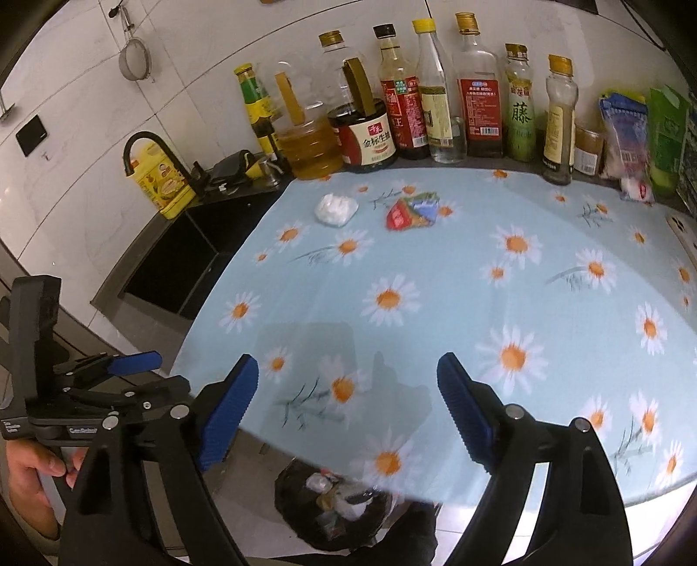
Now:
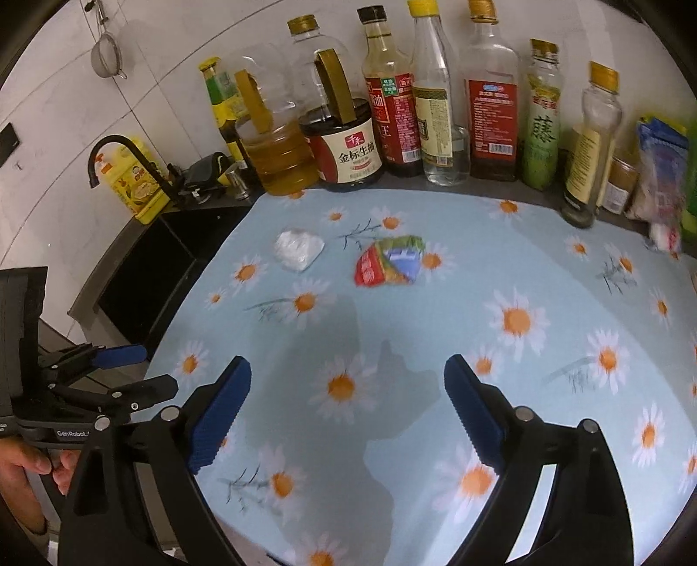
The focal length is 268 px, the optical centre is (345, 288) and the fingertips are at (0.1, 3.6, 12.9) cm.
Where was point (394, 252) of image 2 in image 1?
[417, 202]
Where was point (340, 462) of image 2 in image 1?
[395, 356]
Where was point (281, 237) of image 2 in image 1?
[324, 198]
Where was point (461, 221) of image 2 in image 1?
[463, 185]
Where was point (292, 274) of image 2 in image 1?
[334, 229]
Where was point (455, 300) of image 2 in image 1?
[467, 233]
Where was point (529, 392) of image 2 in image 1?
[536, 289]
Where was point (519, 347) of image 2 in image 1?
[522, 260]
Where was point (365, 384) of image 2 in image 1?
[407, 293]
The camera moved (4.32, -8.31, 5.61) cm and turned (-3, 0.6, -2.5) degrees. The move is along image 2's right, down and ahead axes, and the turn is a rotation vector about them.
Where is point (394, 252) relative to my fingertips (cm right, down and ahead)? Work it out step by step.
In image 1: (417, 202)
Lens distortion: too large to triangulate
Depth by eye ≈ 24.9 cm
Right of the camera ≈ 4.7 cm
Down from the camera ≈ -3.5 cm
From the fingertips = (right, down, depth) − fingertips = (4.7, -3.5, 24.9) − (0.1, 3.6, 12.9) = (4.6, -7.1, 12.0) cm
Would closing now pinch that exact spot? no
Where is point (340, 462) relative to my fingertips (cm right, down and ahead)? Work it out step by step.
In image 1: (395, 356)
Lens distortion: too large to triangulate
Depth by eye ≈ 17.4 cm
Right of the camera ≈ -0.4 cm
Down from the camera ≈ 13.3 cm
From the fingertips = (right, down, depth) − fingertips = (-0.4, 13.3, 17.4) − (0.1, 3.6, 12.9) = (-0.5, 9.7, 4.5) cm
Would closing now pinch that exact spot? no
